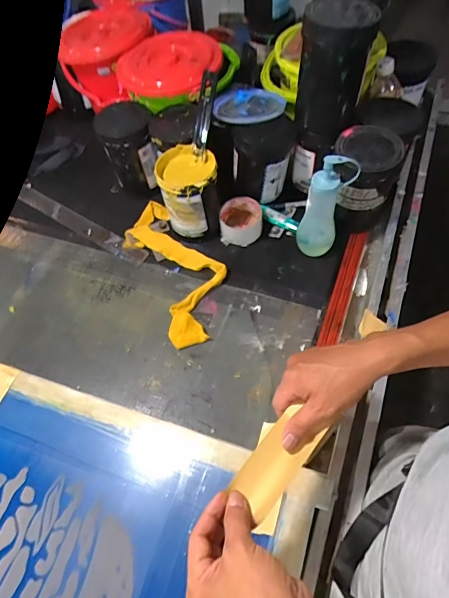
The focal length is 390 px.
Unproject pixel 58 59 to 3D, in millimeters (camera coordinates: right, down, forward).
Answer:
(-337, -489, 796)

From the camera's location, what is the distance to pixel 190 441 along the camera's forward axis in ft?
1.762

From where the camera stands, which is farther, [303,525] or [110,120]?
[110,120]

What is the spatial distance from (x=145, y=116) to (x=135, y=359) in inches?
17.63

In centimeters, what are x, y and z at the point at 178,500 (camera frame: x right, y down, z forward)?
(-6.0, 25.9, 50.1)

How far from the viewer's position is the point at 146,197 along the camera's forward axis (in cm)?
82.5

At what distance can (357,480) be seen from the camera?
0.516m

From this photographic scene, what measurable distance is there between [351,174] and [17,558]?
700 mm

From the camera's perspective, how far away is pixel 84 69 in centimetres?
78.8

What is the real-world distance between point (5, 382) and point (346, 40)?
692 millimetres

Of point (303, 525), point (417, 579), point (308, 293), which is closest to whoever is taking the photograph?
point (417, 579)

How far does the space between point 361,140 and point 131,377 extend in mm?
538

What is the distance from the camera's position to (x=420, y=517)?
0.337 meters

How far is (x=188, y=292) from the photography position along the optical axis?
71.5cm

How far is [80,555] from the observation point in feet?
1.566

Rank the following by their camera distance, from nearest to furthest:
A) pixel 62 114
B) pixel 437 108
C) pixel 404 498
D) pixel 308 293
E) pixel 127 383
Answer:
pixel 404 498, pixel 127 383, pixel 308 293, pixel 62 114, pixel 437 108

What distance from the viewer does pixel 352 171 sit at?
60.2cm

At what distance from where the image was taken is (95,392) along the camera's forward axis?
2.053 ft

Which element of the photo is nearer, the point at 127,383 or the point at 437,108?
the point at 127,383

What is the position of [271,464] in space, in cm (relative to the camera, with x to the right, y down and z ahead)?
(5.0, 17.3, 40.8)

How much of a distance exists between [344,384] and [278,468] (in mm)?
112

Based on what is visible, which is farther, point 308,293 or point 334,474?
point 308,293

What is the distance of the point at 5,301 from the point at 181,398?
39.0 cm
